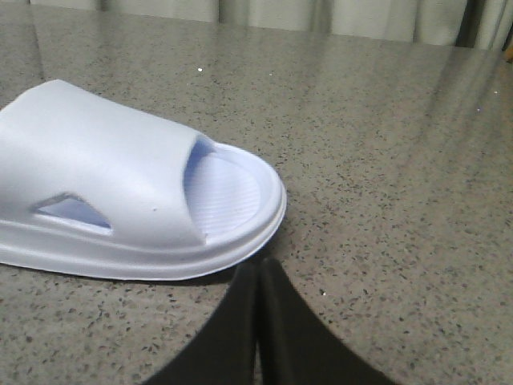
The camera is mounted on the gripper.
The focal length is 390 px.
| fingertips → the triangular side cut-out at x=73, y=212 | 9.9 centimeters |
